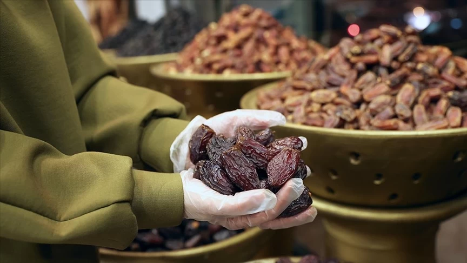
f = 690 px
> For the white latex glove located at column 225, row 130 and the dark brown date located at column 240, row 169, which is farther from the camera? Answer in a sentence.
Of the white latex glove located at column 225, row 130 and the dark brown date located at column 240, row 169, the camera is farther from the white latex glove.
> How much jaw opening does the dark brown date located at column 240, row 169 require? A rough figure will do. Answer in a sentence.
The real width of the dark brown date located at column 240, row 169 is roughly 3 cm.
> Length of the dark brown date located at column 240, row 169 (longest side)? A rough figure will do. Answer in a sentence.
In the real world, the longest dimension of the dark brown date located at column 240, row 169 is about 5 cm.
